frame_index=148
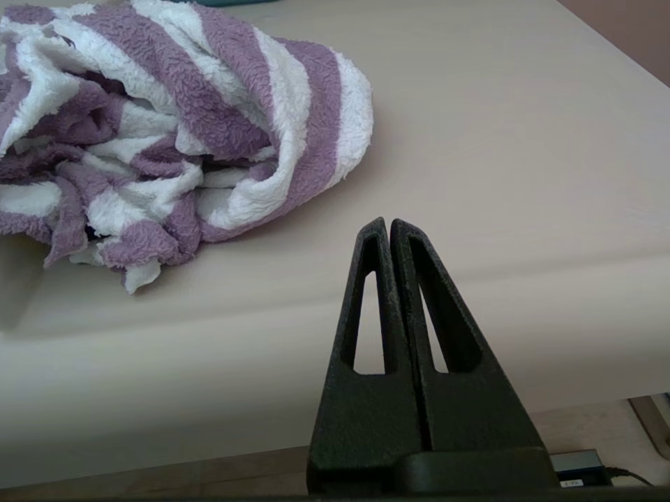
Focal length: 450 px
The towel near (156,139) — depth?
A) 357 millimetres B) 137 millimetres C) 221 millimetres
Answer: C) 221 millimetres
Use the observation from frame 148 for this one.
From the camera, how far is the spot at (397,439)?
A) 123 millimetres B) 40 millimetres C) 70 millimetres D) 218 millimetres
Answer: C) 70 millimetres
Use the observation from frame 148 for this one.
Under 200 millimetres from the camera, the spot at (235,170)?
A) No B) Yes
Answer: A) No
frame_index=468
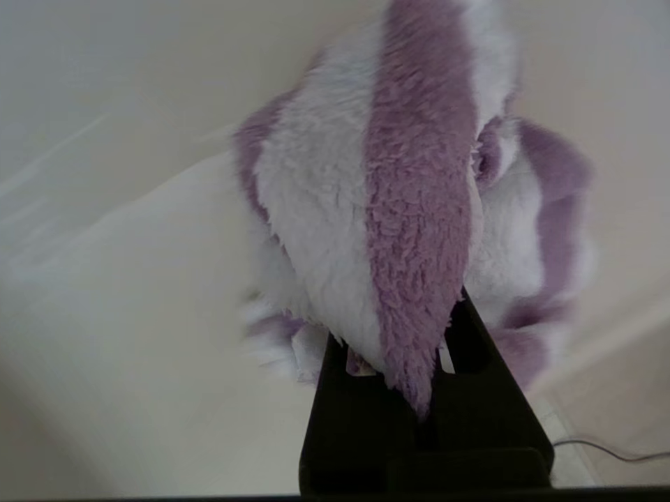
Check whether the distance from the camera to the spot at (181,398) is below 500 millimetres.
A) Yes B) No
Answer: A) Yes
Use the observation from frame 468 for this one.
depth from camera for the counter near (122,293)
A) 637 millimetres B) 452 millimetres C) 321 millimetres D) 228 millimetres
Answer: D) 228 millimetres
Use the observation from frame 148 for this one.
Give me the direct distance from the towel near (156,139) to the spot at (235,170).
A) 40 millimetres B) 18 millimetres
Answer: A) 40 millimetres
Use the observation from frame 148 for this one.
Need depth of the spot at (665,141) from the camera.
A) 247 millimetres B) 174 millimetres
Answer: A) 247 millimetres
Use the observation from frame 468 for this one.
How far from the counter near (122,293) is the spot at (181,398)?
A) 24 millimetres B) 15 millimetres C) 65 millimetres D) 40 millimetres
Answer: C) 65 millimetres
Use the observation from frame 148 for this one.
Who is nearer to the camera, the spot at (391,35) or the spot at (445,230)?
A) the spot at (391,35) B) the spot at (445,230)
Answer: B) the spot at (445,230)
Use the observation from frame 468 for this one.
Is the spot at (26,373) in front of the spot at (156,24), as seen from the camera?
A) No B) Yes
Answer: A) No
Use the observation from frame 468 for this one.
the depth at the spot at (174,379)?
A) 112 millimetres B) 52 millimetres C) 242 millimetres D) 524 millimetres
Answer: C) 242 millimetres
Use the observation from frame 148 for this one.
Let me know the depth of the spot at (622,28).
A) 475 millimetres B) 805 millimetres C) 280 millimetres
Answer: A) 475 millimetres
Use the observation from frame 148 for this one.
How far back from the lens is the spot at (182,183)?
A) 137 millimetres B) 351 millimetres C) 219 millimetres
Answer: C) 219 millimetres
